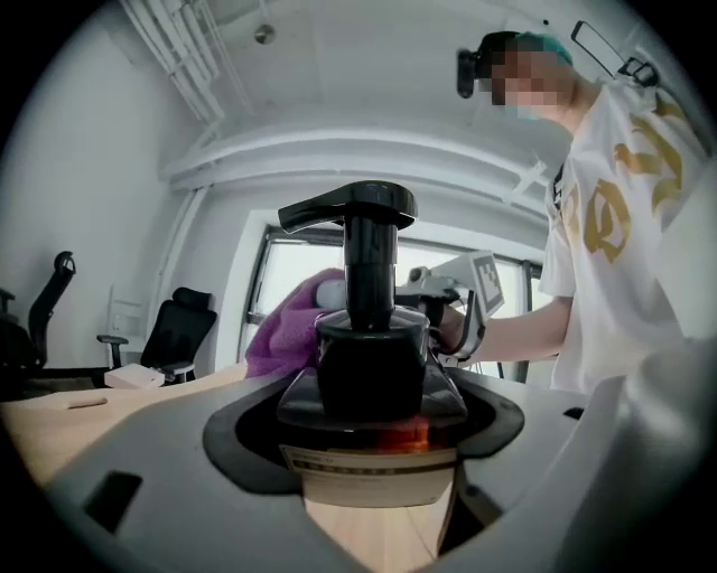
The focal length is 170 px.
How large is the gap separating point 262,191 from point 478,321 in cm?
175.9

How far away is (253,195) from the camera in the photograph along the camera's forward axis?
1.262 meters

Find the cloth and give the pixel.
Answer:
(294, 330)

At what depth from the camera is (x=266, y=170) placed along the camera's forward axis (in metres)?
1.000

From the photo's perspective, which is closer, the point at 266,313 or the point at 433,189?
the point at 433,189

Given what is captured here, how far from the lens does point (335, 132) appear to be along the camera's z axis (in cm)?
74.2

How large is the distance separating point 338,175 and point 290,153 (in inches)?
14.66

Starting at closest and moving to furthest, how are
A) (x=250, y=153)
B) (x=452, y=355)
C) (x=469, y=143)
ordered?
(x=452, y=355) → (x=469, y=143) → (x=250, y=153)

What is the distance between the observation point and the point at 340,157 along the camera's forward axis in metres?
0.915

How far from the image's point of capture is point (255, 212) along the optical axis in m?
1.249

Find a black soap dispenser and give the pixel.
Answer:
(370,337)

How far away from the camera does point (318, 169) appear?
1.016 meters

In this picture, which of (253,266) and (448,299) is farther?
(253,266)

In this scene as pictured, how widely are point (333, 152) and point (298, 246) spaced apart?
2.861 ft

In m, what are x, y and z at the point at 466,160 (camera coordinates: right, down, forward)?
(0.626, -0.788, 0.814)

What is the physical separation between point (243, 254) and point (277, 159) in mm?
802

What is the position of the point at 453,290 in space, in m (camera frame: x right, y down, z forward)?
(0.080, 0.003, 0.145)

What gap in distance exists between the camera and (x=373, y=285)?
9.5 centimetres

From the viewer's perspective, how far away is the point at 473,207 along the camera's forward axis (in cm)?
115.7
